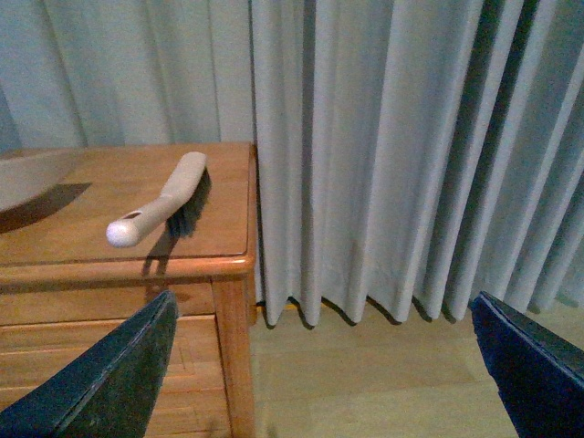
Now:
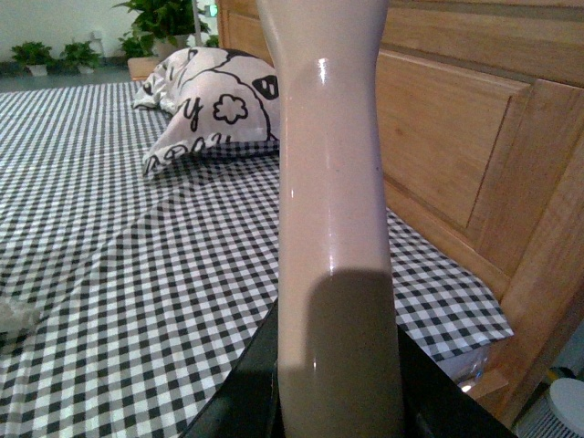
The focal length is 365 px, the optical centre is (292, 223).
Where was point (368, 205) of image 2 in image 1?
moved
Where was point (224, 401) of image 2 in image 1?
on the gripper
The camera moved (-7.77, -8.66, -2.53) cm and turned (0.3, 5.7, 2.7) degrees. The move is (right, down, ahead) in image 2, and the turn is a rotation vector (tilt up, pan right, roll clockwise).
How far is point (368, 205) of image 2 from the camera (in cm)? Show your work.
Same point in image 1: it moved, so can't triangulate
Estimated depth ≈ 7.7 cm
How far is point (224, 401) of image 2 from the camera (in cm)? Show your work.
Same point in image 1: it moves with the camera, so can't triangulate
Estimated depth ≈ 6.7 cm
